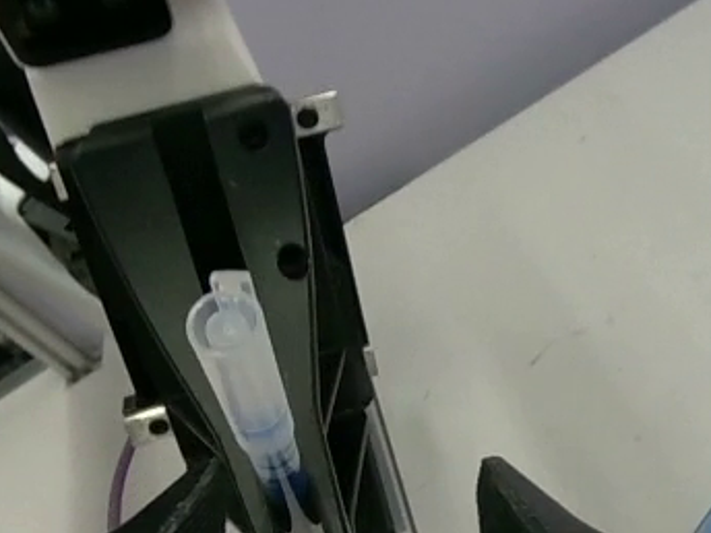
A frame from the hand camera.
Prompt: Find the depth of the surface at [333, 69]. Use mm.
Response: Around 732mm

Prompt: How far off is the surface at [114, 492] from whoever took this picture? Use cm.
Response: Around 67.9cm

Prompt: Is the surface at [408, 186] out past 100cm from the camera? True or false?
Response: False

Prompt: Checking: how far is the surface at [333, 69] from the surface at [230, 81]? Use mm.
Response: Around 524mm

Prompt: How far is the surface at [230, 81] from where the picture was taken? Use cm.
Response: Around 22.3cm

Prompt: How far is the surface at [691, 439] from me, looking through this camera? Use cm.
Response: Around 44.6cm

